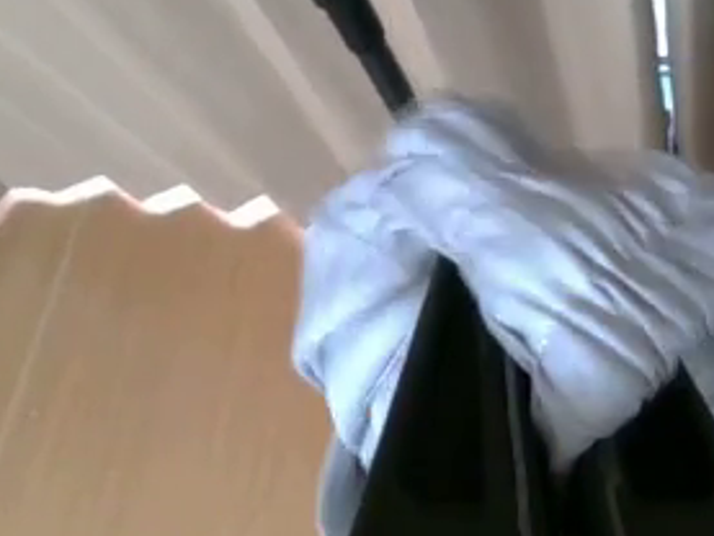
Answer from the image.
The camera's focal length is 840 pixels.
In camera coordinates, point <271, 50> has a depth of 1.1 metres.
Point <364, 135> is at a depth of 1.2 metres.
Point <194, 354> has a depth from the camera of 1.4 metres.
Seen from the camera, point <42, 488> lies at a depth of 1.5 metres.
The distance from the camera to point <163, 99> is 1.2 metres.
